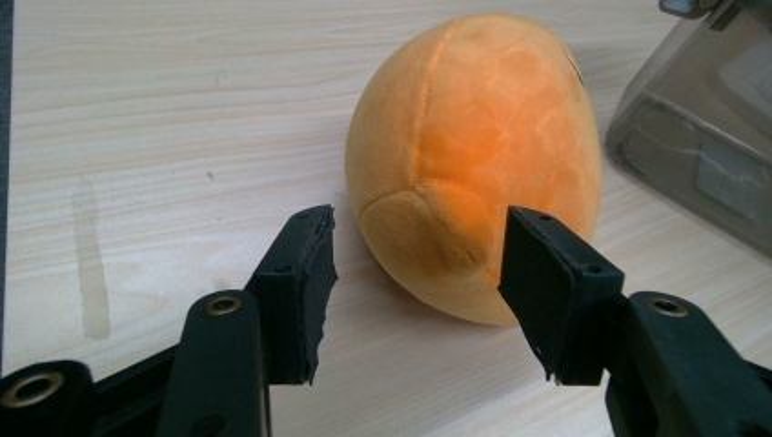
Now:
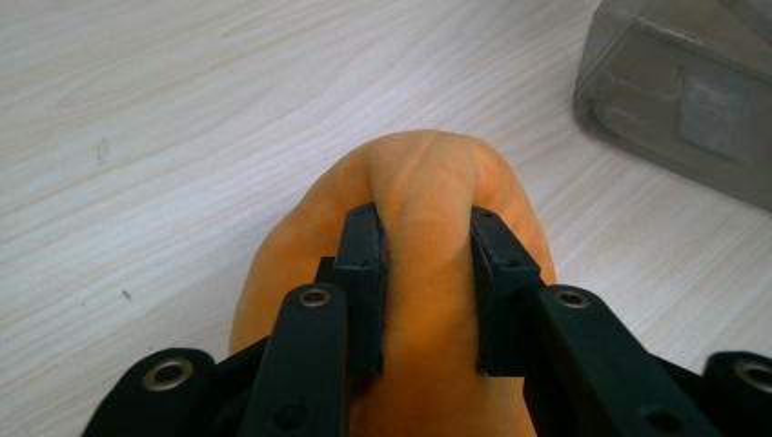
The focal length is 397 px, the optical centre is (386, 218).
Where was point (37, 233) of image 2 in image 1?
[154, 115]
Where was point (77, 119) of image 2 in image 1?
[208, 52]
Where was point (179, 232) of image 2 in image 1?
[266, 144]
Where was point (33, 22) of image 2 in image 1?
out of view
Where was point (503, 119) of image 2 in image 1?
hidden
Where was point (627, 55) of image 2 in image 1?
[653, 121]
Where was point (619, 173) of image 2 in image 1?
[643, 202]
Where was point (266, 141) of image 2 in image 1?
[351, 103]
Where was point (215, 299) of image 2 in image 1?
[283, 198]
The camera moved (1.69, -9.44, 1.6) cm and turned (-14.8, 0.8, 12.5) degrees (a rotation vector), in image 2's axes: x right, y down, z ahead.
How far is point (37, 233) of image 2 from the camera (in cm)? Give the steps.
In image 1: (154, 115)
Lens distortion: small
Without the rotation = (154, 115) rotated by (14.8, -0.8, -12.5) degrees = (95, 56)
Parallax in y = 56 - 233 = -177 px
Pixels from centre = 56 - 218 = -162 px
Depth = (focal length * move down - pixels from centre * move ahead) / parallax = (397 * (-9.44) - (-162) * 1.6) / (-177) = (-3747.68 - (-259.2)) / (-177) = -3488.48 / (-177) = 19.7 cm
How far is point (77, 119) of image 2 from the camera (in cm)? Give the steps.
In image 1: (208, 52)
Lens distortion: small
Without the rotation = (208, 52) rotated by (14.8, -0.8, -12.5) degrees = (126, -34)
Parallax in y = -34 - 119 = -153 px
Pixels from centre = -34 - 218 = -252 px
Depth = (focal length * move down - pixels from centre * move ahead) / parallax = (397 * (-9.44) - (-252) * 1.6) / (-153) = (-3747.68 - (-403.2)) / (-153) = -3344.48 / (-153) = 21.9 cm
